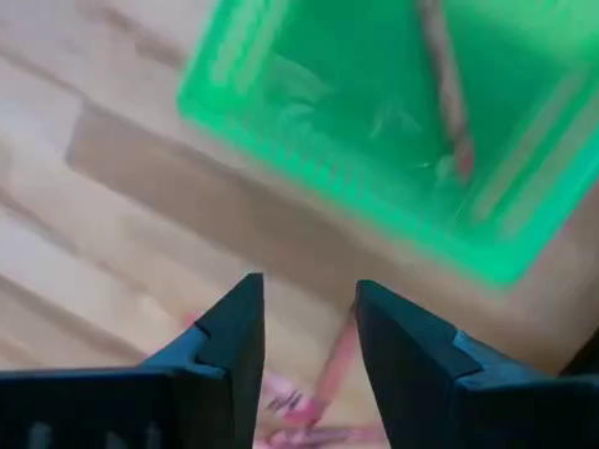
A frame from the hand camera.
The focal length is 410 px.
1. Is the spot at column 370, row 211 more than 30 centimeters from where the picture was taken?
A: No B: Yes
A: No
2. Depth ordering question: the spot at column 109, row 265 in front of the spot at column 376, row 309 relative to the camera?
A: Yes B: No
B: No
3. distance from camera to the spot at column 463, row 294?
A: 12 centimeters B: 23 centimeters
B: 23 centimeters
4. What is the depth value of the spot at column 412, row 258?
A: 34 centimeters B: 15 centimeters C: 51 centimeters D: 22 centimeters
D: 22 centimeters
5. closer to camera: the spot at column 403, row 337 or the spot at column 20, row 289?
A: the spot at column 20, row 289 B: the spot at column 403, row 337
B: the spot at column 403, row 337
